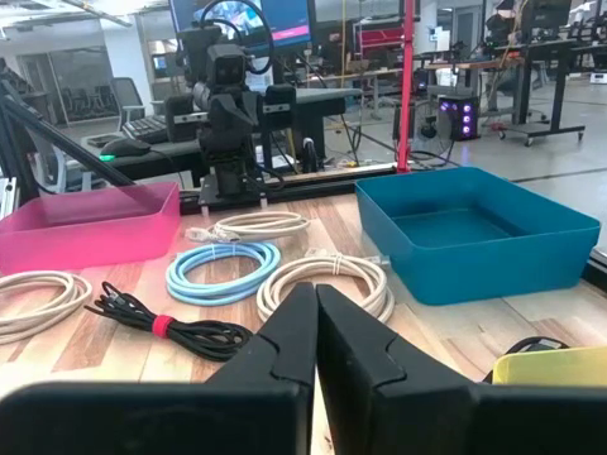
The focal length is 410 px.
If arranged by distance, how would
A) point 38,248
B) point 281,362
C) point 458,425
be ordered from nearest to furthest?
point 458,425
point 281,362
point 38,248

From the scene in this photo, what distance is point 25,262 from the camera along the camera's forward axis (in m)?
0.550

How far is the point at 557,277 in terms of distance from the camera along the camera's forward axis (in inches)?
16.64

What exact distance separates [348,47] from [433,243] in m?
4.526

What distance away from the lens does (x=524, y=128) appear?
4692mm

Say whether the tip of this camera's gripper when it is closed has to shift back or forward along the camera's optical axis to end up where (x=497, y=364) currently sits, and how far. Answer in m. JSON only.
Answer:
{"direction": "forward", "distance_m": 0.135}

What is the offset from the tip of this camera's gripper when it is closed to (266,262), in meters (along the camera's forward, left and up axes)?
(0.391, 0.050, -0.023)

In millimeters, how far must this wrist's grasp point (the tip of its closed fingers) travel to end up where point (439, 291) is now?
331

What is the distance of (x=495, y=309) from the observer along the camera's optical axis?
407mm

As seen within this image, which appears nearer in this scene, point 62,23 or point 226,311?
point 226,311

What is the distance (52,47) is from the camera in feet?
12.832

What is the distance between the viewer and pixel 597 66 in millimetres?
4412

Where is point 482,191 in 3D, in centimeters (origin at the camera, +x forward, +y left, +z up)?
(61.6, -26.0, 5.2)

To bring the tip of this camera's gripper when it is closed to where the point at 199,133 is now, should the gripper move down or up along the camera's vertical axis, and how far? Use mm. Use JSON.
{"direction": "up", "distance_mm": 185}

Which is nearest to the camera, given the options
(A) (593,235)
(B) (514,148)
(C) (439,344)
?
(C) (439,344)

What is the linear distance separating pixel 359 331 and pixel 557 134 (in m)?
5.583

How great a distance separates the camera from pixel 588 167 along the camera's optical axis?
3.697m

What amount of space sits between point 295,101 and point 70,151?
39.9 centimetres

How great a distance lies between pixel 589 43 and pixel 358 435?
17.257ft

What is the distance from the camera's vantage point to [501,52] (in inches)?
166.47

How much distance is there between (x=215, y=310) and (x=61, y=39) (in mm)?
4602

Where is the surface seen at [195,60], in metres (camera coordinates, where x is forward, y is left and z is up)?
(0.590, 0.159, 0.245)

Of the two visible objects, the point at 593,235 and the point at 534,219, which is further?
the point at 534,219

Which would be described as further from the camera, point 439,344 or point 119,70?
point 119,70

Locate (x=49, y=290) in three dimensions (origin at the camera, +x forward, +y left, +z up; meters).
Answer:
(0.511, 0.332, -0.082)

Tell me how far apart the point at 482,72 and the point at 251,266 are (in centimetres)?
496.0

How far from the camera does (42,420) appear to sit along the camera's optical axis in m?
0.032
